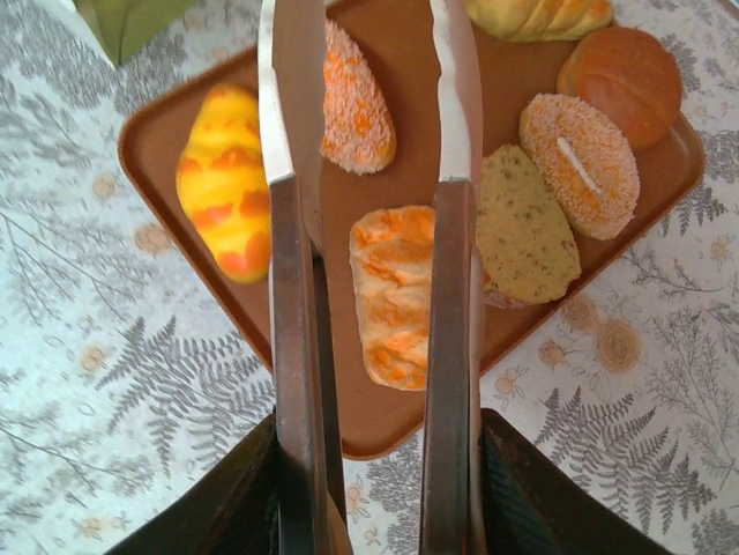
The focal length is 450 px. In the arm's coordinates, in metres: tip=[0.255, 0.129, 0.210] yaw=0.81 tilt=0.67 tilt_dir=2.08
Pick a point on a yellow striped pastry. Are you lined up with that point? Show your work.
Yellow striped pastry: at (223, 182)
Spot straight below the gripper: (380, 432)
Gap right in the picture ≈ -0.052 m
Gap up in the picture ≈ 0.114 m
Picture right, in the arm's axes = (cos(yaw), sin(yaw)) = (cos(0.81), sin(0.81)) = (0.689, 0.724)
Picture up, in the arm's axes = (-sin(yaw), cos(yaw)) = (-0.724, 0.689)
Move = gap right × picture right + gap up × picture up = -0.052 × (0.689, 0.724) + 0.114 × (-0.724, 0.689) = (-0.118, 0.041) m
Goal = tip + move = (0.255, 0.129) + (-0.118, 0.041) = (0.137, 0.170) m
Distance to move = √((-0.118)² + 0.041²) = 0.125 m
Lined up (within 0.02 m)? 0.125 ≥ 0.02, so no
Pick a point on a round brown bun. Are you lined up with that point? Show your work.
Round brown bun: at (631, 74)
Spot straight below the gripper: (380, 432)
Gap right in the picture ≈ 0.218 m
Gap up in the picture ≈ 0.209 m
Picture right, in the arm's axes = (cos(yaw), sin(yaw)) = (cos(0.81), sin(0.81)) = (0.689, 0.724)
Picture up, in the arm's axes = (-sin(yaw), cos(yaw)) = (-0.724, 0.689)
Move = gap right × picture right + gap up × picture up = 0.218 × (0.689, 0.724) + 0.209 × (-0.724, 0.689) = (-0.001, 0.302) m
Goal = tip + move = (0.255, 0.129) + (-0.001, 0.302) = (0.254, 0.431) m
Distance to move = √((-0.001)² + 0.302²) = 0.302 m
Lined up (within 0.02 m)? 0.302 ≥ 0.02, so no
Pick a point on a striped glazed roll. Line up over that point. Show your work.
Striped glazed roll: at (395, 291)
Spot straight below the gripper: (380, 432)
Gap right in the picture ≈ 0.047 m
Gap up in the picture ≈ 0.053 m
Picture right, in the arm's axes = (cos(yaw), sin(yaw)) = (cos(0.81), sin(0.81)) = (0.689, 0.724)
Picture up, in the arm's axes = (-sin(yaw), cos(yaw)) = (-0.724, 0.689)
Move = gap right × picture right + gap up × picture up = 0.047 × (0.689, 0.724) + 0.053 × (-0.724, 0.689) = (-0.006, 0.071) m
Goal = tip + move = (0.255, 0.129) + (-0.006, 0.071) = (0.249, 0.200) m
Distance to move = √((-0.006)² + 0.071²) = 0.071 m
Already lined up (within 0.02 m)? 0.071 ≥ 0.02, so no
